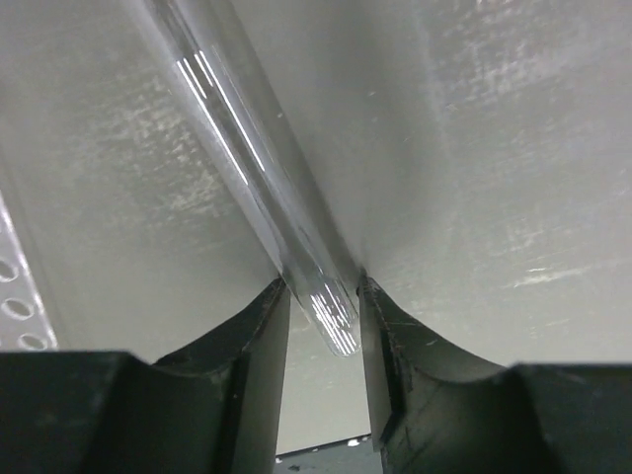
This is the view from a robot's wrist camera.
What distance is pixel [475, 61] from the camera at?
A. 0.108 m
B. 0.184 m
A. 0.108 m
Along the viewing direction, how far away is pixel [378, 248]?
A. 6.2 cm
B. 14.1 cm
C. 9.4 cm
B. 14.1 cm
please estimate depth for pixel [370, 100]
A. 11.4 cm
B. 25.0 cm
A. 11.4 cm
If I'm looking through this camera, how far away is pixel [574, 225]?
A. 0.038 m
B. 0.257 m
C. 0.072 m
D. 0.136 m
D. 0.136 m
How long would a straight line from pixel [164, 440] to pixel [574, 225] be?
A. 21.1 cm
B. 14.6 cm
B. 14.6 cm
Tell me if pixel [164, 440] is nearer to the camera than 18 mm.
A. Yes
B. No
B. No
